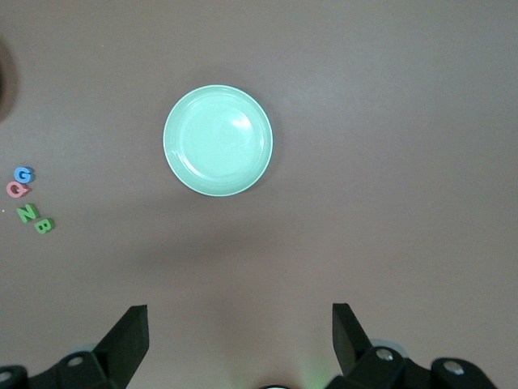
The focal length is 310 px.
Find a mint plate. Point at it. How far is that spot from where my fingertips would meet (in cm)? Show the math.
Where the fingertips would meet: at (240, 310), depth ~ 16.4 cm
Mint plate: at (217, 140), depth ~ 58.8 cm
Forward = object depth - fingertip depth = 58.8 - 16.4 = 42.4 cm
Right of the fingertips ~ -7.1 cm
Down from the fingertips ~ -16.3 cm
Straight-line distance = sqrt(forward**2 + right**2 + down**2) = sqrt(42.4**2 + (-7.1)**2 + (-16.3)**2) = 46.0 cm
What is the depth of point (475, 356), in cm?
66.3
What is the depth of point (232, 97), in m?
0.567
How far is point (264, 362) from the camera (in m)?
0.676
